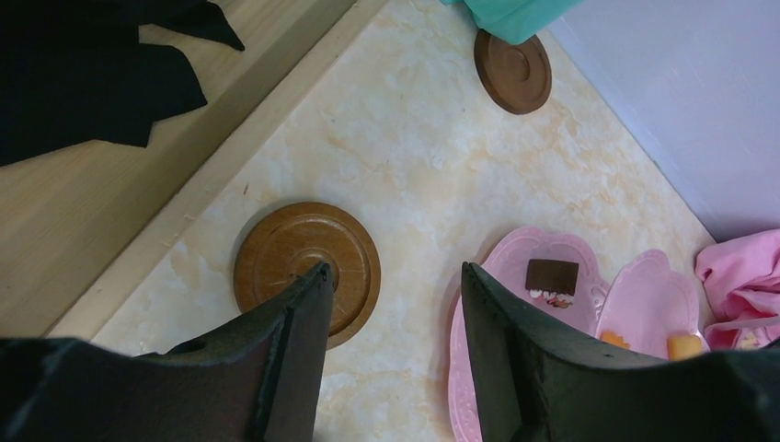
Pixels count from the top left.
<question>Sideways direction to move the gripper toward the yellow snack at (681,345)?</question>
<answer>right</answer>
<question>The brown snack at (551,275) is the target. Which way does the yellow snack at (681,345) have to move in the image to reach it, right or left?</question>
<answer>left</answer>
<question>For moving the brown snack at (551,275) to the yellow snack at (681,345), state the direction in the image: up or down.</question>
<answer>down</answer>
